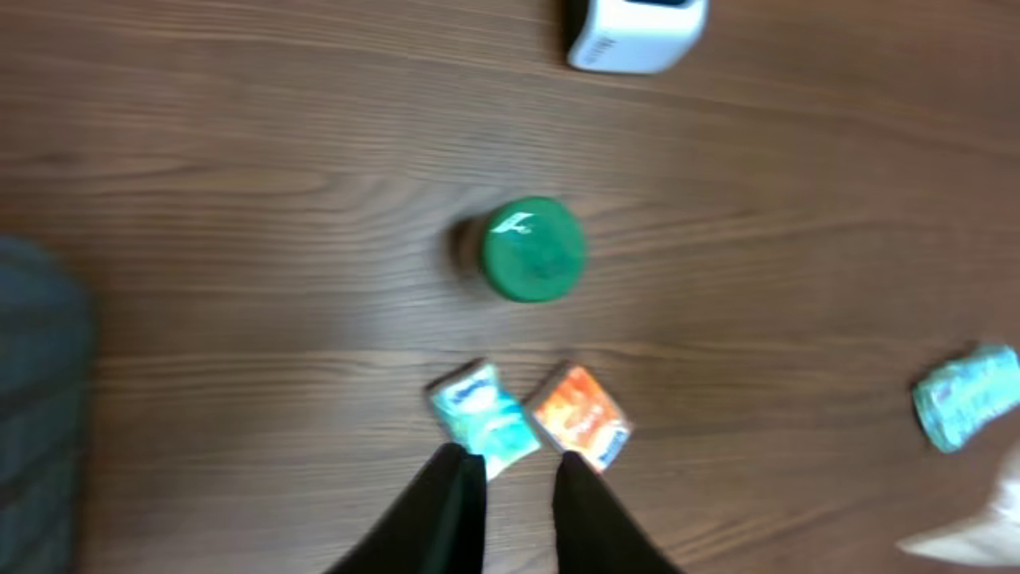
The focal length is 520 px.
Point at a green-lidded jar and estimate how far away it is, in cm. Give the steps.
Position in the image: (529, 246)
Opposite edges: (486, 281), (578, 220)
Size in the image = sqrt((578 - 486)**2 + (281 - 220)**2) = 110 px
Physical size ~ 7.0 cm
Depth = focal length * physical size / size in the image = 520 * 7.0 / 110 = 33.1 cm
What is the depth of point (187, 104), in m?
0.332
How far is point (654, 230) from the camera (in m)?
0.440
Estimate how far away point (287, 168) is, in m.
0.351
